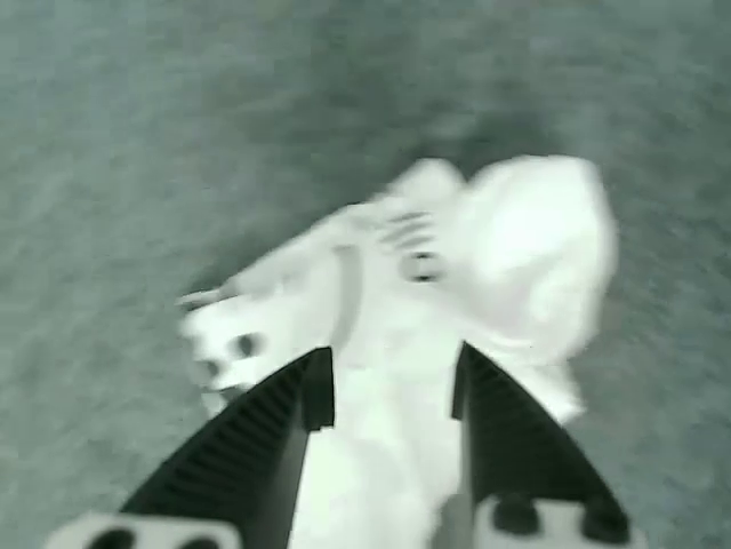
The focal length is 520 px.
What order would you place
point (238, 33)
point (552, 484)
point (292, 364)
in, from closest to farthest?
point (552, 484) < point (292, 364) < point (238, 33)

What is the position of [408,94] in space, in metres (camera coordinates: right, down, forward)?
(0.019, -0.064, 0.190)

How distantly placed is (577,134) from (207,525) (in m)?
0.18

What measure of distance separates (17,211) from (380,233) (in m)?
0.14

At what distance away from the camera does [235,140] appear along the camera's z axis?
19.3 centimetres

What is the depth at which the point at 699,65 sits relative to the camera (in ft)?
0.62

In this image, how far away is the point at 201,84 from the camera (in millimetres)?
189

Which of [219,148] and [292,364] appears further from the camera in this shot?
[219,148]

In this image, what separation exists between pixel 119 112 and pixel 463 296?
5.63 inches

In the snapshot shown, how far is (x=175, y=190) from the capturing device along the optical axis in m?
0.20

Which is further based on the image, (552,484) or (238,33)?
(238,33)

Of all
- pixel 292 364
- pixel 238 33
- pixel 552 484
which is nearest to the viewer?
pixel 552 484

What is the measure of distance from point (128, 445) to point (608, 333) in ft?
0.67

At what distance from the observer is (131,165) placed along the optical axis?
0.19 metres

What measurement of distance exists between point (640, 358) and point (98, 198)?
0.22 meters

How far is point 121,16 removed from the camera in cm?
18.4

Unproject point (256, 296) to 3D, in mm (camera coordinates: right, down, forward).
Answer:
(-39, 10, 202)

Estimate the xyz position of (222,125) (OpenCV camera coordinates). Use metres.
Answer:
(-0.050, -0.053, 0.192)

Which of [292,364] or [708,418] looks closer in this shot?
[292,364]

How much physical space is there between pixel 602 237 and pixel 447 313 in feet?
0.20

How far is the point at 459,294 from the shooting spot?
0.641 ft

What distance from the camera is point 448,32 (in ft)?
0.61

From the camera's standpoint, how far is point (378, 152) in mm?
194
